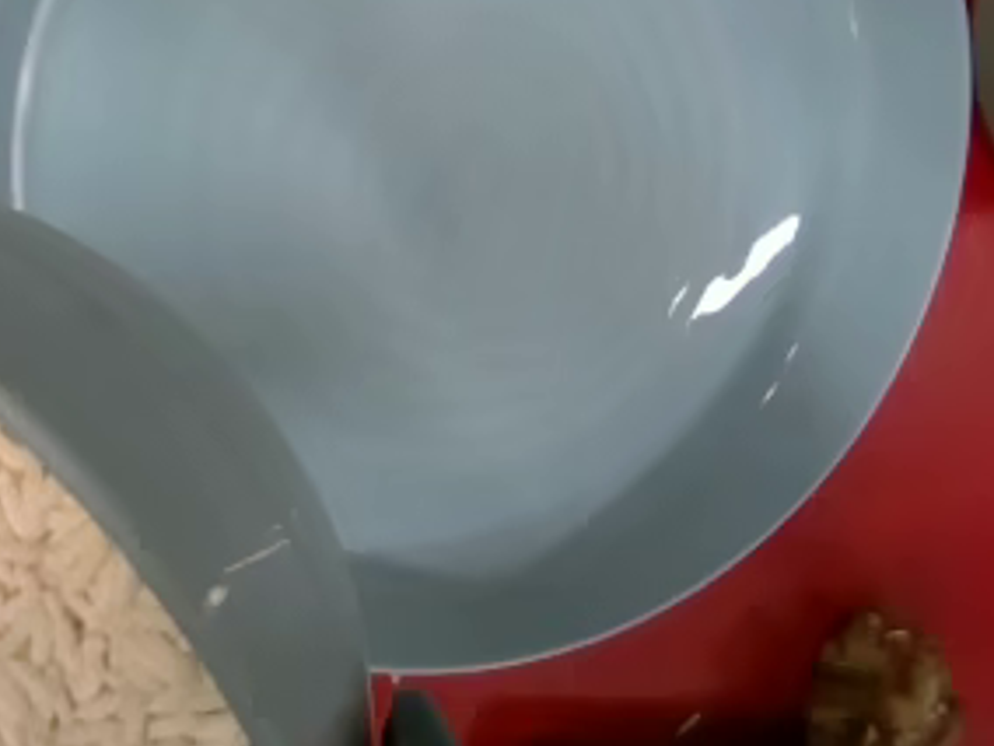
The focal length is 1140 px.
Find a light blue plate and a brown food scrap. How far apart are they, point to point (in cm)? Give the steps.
Light blue plate: pixel (453, 43), depth ≈ 20.6 cm
Brown food scrap: pixel (880, 705), depth ≈ 25.6 cm
Gap in the image plane ≈ 17.0 cm
Depth gap = 25.6 - 20.6 = 5.0 cm
Straight-line distance = sqrt(gap in the image plane^2 + depth gap^2) = sqrt(17.0^2 + 5.0^2) = 17.7 cm
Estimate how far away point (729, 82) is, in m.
0.222
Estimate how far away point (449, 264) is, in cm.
21.8
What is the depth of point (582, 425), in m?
0.235
